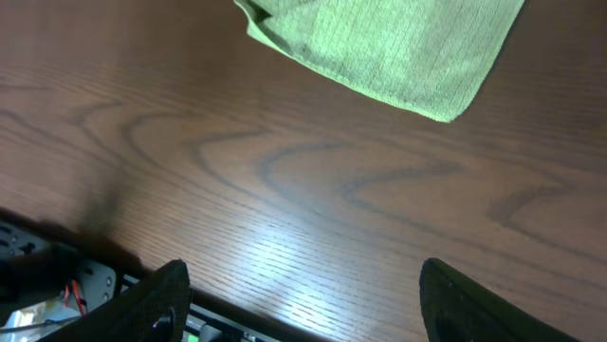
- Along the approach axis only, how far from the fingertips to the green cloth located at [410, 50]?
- Something like 0.249 m.
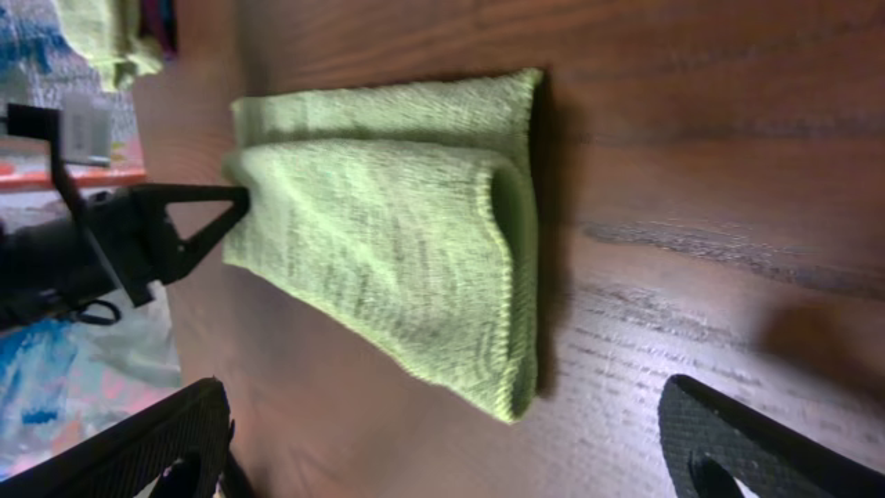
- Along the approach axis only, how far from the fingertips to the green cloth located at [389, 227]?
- Something like 0.101 m.
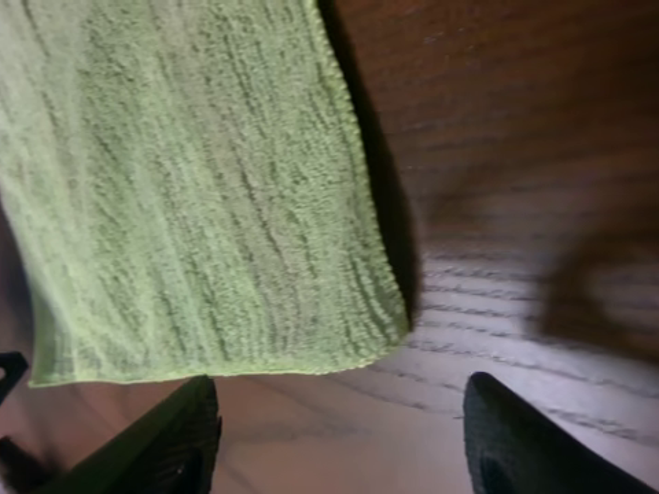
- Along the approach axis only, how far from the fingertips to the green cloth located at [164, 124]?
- Something like 0.099 m.
